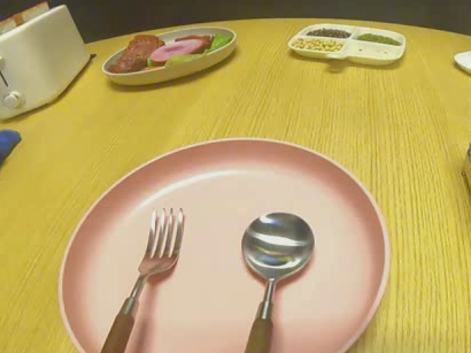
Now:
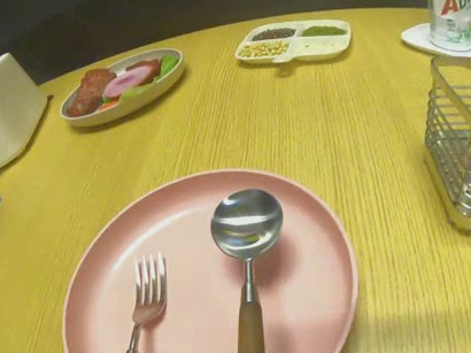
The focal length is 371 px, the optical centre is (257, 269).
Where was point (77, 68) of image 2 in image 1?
[127, 33]
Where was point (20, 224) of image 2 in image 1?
[36, 165]
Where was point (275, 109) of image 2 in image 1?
[322, 99]
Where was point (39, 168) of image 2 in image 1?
[69, 116]
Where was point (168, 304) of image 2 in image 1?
[178, 261]
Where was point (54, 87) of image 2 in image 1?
[100, 47]
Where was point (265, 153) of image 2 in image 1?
[305, 137]
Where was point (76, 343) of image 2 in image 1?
[72, 287]
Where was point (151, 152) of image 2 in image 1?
[189, 117]
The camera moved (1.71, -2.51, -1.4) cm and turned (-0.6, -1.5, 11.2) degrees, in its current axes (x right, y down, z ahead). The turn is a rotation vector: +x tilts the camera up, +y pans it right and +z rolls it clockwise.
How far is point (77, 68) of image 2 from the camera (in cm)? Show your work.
In image 1: (127, 33)
Lens distortion: too large to triangulate
Estimated depth ≈ 63.4 cm
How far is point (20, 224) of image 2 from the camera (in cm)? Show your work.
In image 1: (36, 165)
Lens distortion: too large to triangulate
Estimated depth ≈ 35.4 cm
